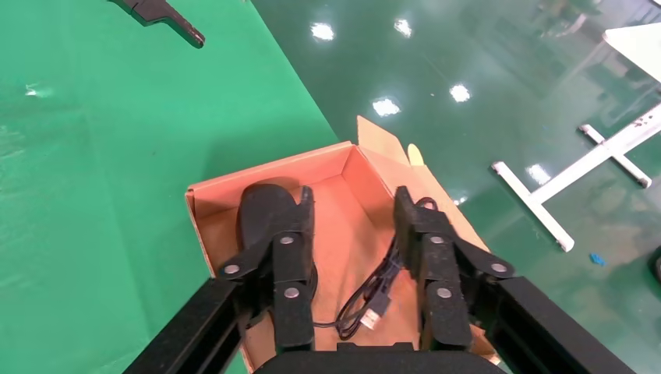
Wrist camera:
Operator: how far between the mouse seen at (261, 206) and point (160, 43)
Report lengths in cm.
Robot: 31.8
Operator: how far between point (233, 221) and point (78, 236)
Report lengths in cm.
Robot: 12.8
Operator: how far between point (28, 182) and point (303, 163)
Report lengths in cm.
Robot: 24.7
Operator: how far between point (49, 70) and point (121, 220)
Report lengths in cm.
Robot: 21.6
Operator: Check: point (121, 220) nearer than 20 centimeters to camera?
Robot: Nope.
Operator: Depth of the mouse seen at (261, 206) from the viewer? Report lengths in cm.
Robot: 30.1
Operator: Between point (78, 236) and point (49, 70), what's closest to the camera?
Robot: point (78, 236)
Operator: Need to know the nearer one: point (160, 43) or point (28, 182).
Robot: point (28, 182)
